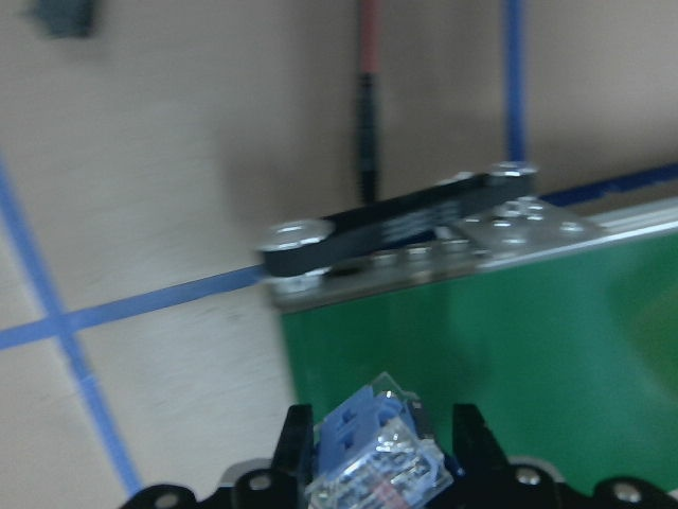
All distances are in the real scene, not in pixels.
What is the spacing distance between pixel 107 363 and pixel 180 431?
5.6 cm

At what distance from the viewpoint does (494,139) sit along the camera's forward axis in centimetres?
24.5

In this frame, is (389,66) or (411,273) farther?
(389,66)

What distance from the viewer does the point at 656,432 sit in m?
0.226

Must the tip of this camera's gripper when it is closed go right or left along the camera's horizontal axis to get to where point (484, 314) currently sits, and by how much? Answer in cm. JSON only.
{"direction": "right", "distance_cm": 4.3}

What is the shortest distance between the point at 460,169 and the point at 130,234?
163 mm

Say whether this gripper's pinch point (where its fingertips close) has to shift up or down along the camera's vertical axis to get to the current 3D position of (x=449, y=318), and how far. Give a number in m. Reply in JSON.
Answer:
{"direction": "up", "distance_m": 0.034}

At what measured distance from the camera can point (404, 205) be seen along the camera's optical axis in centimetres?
19.1

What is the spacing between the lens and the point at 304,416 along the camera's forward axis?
0.463ft

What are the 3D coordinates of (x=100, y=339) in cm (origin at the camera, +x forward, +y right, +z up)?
(24.5, -12.1, -4.2)

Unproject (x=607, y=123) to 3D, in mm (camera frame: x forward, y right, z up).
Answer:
(252, 137, 68)

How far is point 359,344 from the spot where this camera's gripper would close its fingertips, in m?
0.036

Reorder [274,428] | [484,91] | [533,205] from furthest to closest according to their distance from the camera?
[274,428]
[484,91]
[533,205]

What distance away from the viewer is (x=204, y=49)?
0.689 feet

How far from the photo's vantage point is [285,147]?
0.228 m

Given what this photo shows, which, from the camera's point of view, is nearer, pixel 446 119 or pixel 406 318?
pixel 406 318

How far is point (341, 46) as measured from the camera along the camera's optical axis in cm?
21.9

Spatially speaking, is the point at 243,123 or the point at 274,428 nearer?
the point at 243,123

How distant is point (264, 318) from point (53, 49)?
0.492 ft

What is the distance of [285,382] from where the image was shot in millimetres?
269

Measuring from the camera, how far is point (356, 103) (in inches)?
8.95

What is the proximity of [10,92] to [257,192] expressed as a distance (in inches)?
4.29

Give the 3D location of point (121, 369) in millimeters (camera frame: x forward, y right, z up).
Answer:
(253, -113, -58)

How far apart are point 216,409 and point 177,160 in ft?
0.445

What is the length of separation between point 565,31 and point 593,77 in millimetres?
28

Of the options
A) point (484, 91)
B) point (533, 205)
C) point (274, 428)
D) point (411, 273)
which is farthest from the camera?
point (274, 428)

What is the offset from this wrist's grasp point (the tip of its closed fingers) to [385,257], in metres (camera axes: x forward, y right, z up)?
(0.035, 0.005, 0.057)
